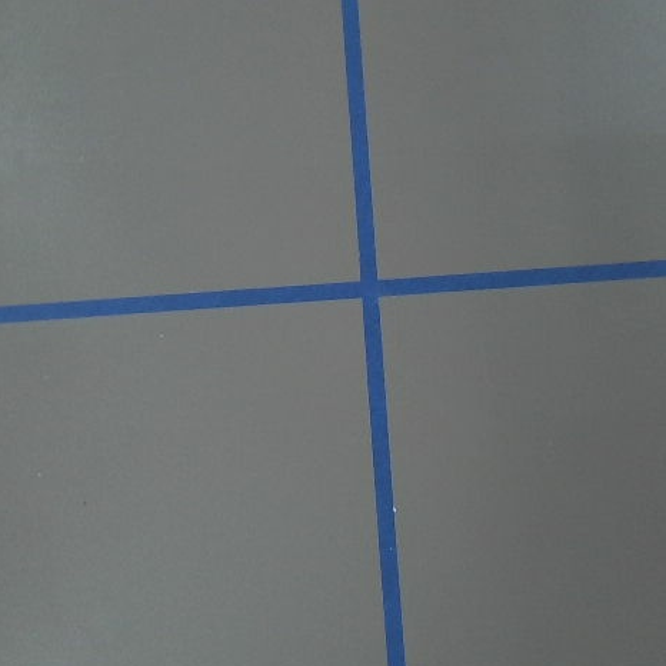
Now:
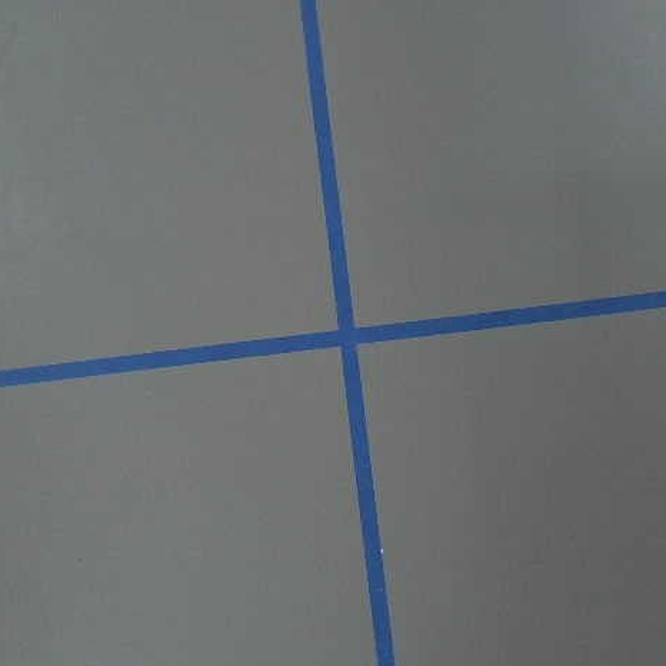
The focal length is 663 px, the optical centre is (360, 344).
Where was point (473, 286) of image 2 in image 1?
[503, 242]
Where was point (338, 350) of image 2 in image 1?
[359, 302]
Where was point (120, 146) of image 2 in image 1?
[142, 77]
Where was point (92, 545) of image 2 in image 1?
[97, 488]
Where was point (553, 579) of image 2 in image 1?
[568, 546]
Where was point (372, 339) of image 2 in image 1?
[395, 292]
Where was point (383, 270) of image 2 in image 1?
[410, 221]
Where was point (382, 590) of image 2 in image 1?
[392, 549]
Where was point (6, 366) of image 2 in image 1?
[15, 301]
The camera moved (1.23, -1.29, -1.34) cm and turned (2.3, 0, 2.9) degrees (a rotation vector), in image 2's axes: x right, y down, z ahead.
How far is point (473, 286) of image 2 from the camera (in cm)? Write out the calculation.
In image 1: (503, 242)
Lens distortion: small
Without the rotation = (503, 242) rotated by (-2.3, 0, -2.9) degrees = (498, 262)
Parallax in x = 498 − 473 = 25 px
Pixels from centre = 498 − 360 = 138 px
Depth = (focal length × move right − pixels from centre × move ahead) / parallax = (663 × 1.23 − 138 × (-1.34)) / 25 = (815.49 − (-184.92)) / 25 = 1000.41 / 25 = 40.0 cm
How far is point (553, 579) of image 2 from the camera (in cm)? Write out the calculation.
In image 1: (568, 546)
Lens distortion: small
Without the rotation = (568, 546) rotated by (-2.3, 0, -2.9) degrees = (581, 564)
Parallax in x = 581 − 553 = 28 px
Pixels from centre = 581 − 360 = 221 px
Depth = (focal length × move right − pixels from centre × move ahead) / parallax = (663 × 1.23 − 221 × (-1.34)) / 28 = (815.49 − (-296.14)) / 28 = 1111.63 / 28 = 39.7 cm
